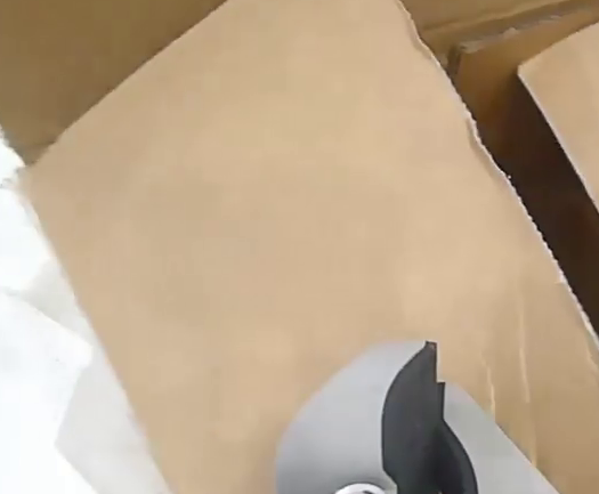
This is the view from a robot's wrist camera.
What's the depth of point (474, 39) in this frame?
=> About 22.9 cm.
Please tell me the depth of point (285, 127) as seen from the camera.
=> About 17.5 cm.
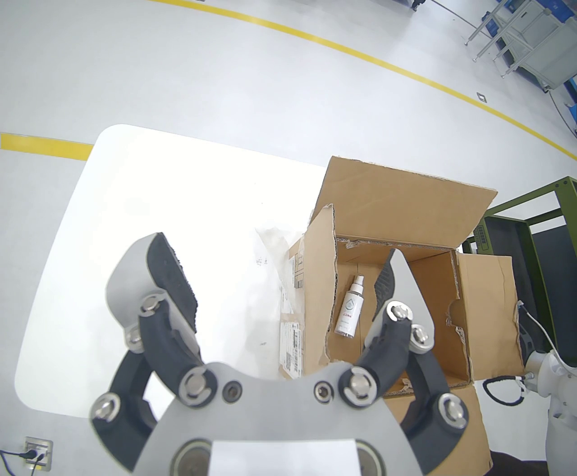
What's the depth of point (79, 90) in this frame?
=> About 112.3 cm.
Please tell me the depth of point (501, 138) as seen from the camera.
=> About 197.0 cm.
